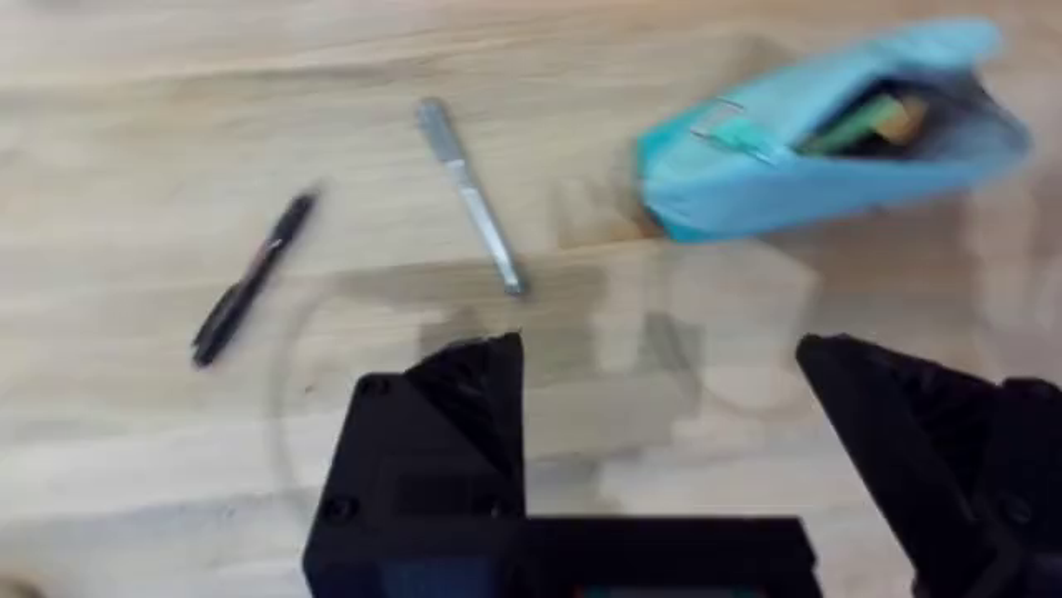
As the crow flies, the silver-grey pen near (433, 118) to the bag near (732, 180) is 19.4 centimetres.
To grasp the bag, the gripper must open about 9.3 centimetres.
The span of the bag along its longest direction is 23.2 centimetres.
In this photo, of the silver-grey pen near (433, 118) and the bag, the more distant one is the silver-grey pen.
